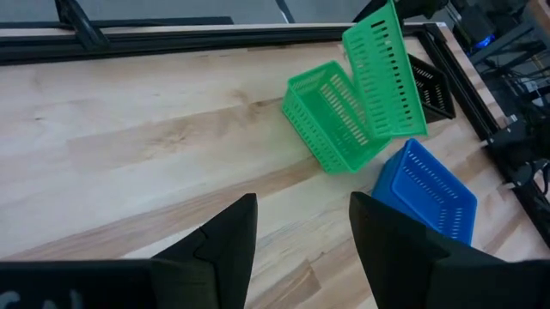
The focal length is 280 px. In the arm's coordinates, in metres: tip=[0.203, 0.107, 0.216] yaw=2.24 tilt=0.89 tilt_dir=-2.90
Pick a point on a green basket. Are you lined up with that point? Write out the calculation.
Green basket: at (373, 39)
Where the gripper would land if lowered straight down: (189, 257)
Offset right in the image ≈ 0.150 m
Offset up in the image ≈ 0.235 m
Image right, in the arm's axes = (cos(yaw), sin(yaw)) = (cos(2.24), sin(2.24)) = (-0.620, 0.784)
Image up, in the arm's axes = (-sin(yaw), cos(yaw)) = (-0.784, -0.620)
Move = offset right · image right + offset up · image up = 0.150 · (-0.620, 0.784) + 0.235 · (-0.784, -0.620) = (-0.277, -0.028) m
Goal = tip + move = (0.203, 0.107) + (-0.277, -0.028) = (-0.074, 0.079) m
Distance to move = √((-0.277)² + (-0.028)²) = 0.278 m
Lined up (within 0.02 m)? 0.278 ≥ 0.02, so no
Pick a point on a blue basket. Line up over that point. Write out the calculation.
Blue basket: at (417, 188)
Where the gripper would land if lowered straight down: (189, 257)
Offset right in the image ≈ 0.358 m
Offset up in the image ≈ 0.124 m
Image right, in the arm's axes = (cos(yaw), sin(yaw)) = (cos(2.24), sin(2.24)) = (-0.620, 0.784)
Image up, in the arm's axes = (-sin(yaw), cos(yaw)) = (-0.784, -0.620)
Move = offset right · image right + offset up · image up = 0.358 · (-0.620, 0.784) + 0.124 · (-0.784, -0.620) = (-0.319, 0.204) m
Goal = tip + move = (0.203, 0.107) + (-0.319, 0.204) = (-0.116, 0.311) m
Distance to move = √((-0.319)² + 0.204²) = 0.379 m
Lined up before moving (within 0.02 m)? 0.379 ≥ 0.02, so no
